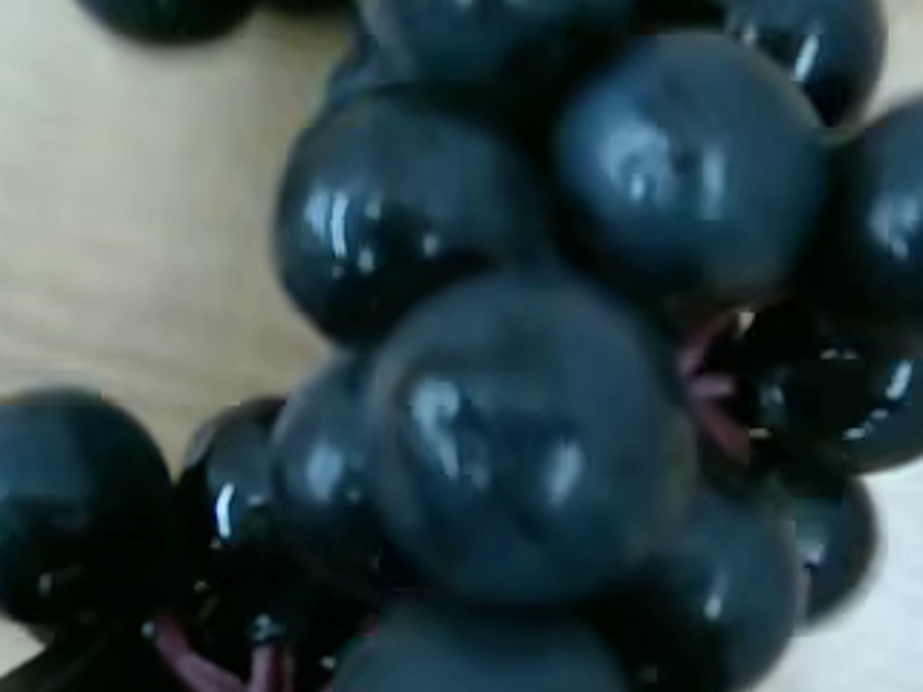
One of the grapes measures 2.5 cm across.
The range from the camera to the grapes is 8.5 cm.
